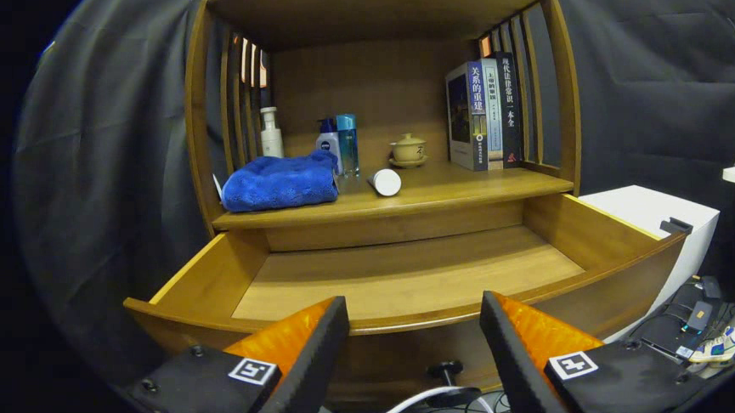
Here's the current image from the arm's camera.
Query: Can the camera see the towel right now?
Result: yes
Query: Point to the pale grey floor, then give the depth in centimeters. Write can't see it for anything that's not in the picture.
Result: can't see it
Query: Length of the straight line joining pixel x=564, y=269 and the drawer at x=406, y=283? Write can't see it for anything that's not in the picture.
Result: 23.3 centimetres
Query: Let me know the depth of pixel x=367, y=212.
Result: 35.4 centimetres
